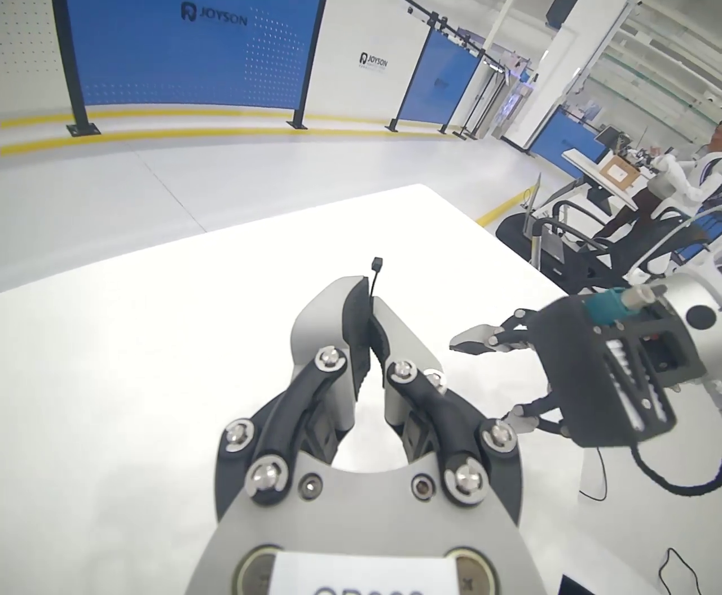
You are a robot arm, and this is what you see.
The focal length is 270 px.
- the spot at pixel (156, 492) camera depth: 19 centimetres
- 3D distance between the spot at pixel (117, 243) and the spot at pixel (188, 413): 117 centimetres
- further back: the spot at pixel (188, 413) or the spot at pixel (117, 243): The spot at pixel (117, 243)
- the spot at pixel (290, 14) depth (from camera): 161 centimetres
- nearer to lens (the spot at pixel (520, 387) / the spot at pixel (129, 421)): The spot at pixel (129, 421)
